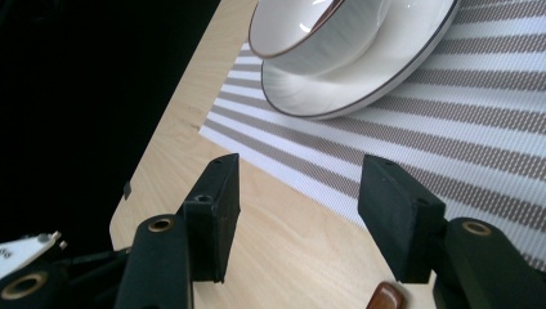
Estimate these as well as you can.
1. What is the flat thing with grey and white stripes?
A woven placemat or cloth
2. Quick one: the surface at (473,49) nearer the lens than the surface at (420,263)? Format: JSON
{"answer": false}
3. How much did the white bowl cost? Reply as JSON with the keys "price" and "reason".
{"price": null, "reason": "I can't tell what the bowl cost from a photo."}
4. Find the distance between the bowl at pixel (322,32) and the camera. Report lengths in mm. Format: JSON
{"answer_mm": 172}
5. I'd like the distance from the camera to the surface at (318,287). Report lengths in mm. Format: JSON
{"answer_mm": 191}
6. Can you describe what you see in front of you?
My two black gripper fingers are open above a light wooden table, where a white bowl and a white plate with dark rims sit on a striped mat, with a small part of a brown object near the bottom edge.
7. Estimate the camera's range to the surface at (223,286). Report lengths in mm. Format: JSON
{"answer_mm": 260}
